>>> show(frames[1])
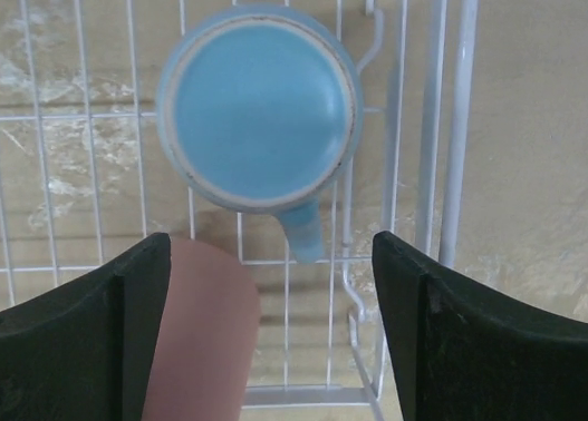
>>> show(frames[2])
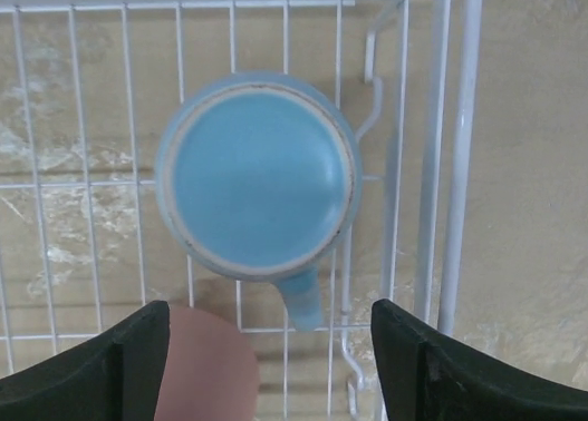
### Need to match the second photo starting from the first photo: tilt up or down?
up

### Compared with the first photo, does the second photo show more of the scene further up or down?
up

